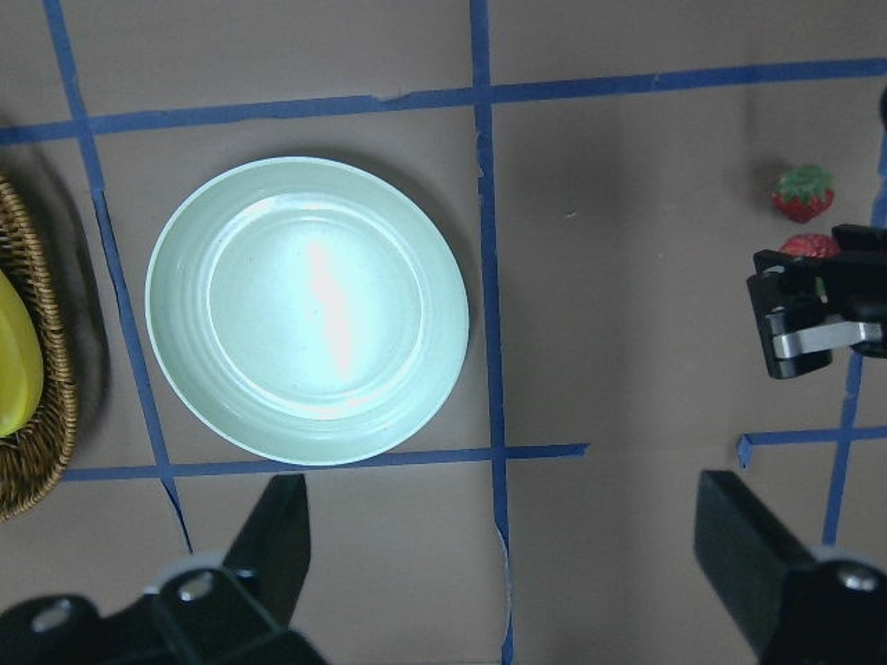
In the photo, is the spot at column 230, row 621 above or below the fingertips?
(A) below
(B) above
A
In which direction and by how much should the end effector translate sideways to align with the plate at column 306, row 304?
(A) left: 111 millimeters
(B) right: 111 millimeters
A
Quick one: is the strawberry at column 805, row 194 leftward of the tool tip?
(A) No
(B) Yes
A
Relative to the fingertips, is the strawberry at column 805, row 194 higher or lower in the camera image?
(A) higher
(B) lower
A
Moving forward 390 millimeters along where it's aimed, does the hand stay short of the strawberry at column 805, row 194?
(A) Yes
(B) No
B
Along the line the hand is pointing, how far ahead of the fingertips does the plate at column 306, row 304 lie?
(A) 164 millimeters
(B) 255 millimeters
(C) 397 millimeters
B
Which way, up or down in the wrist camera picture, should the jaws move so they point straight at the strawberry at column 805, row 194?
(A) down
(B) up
B
